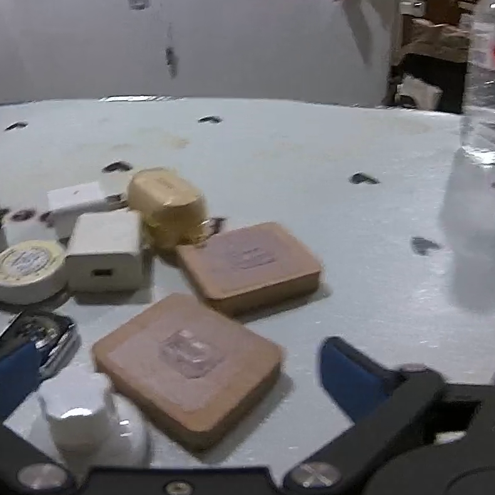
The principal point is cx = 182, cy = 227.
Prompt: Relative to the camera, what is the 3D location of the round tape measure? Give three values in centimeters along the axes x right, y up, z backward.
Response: (-9.9, -2.8, -27.2)

